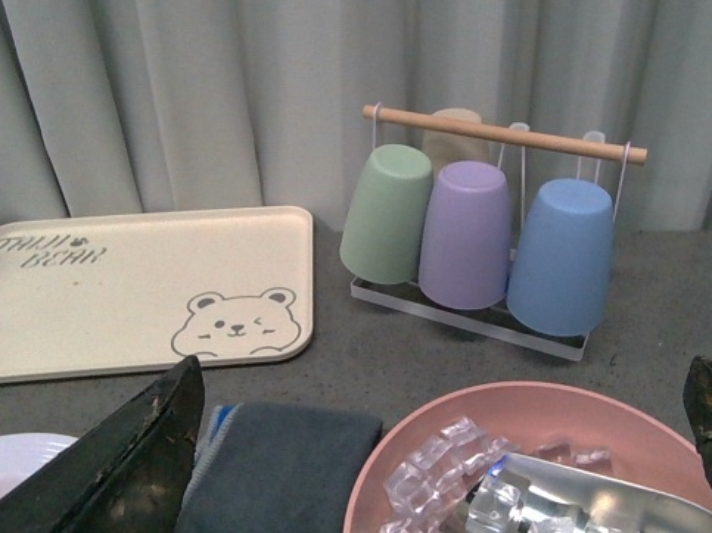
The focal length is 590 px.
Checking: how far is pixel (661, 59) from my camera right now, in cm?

61.9 centimetres from the camera.

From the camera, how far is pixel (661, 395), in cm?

Maybe 47.9 centimetres.

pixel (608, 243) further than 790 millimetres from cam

no

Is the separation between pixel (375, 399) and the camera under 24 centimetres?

no

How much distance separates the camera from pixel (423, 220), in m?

Depth: 0.471 metres.

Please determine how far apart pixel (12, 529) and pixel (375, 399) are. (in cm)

They're about 43.3 centimetres apart.

